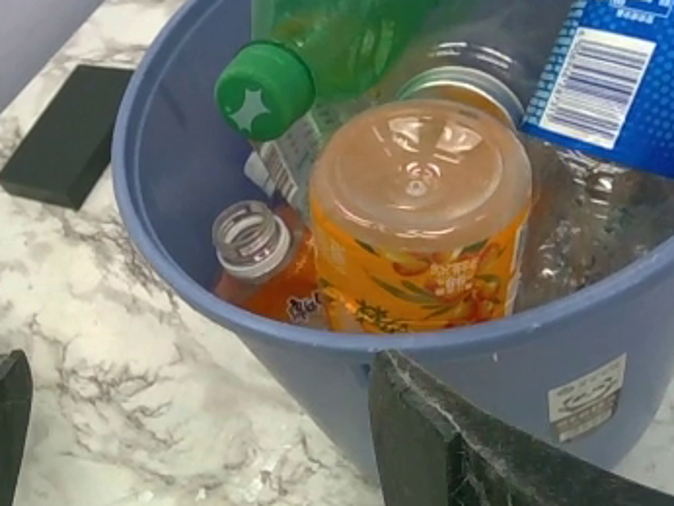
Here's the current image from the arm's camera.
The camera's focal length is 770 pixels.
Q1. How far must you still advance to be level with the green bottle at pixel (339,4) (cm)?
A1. About 16.4 cm.

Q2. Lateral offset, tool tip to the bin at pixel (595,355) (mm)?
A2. 128 mm right or so.

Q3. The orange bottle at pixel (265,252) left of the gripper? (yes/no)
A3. No

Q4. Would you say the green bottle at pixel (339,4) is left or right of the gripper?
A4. Right!

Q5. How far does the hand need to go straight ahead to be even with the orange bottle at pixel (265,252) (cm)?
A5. Approximately 12.2 cm.

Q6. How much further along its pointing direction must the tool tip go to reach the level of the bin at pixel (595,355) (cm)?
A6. Roughly 5.8 cm.

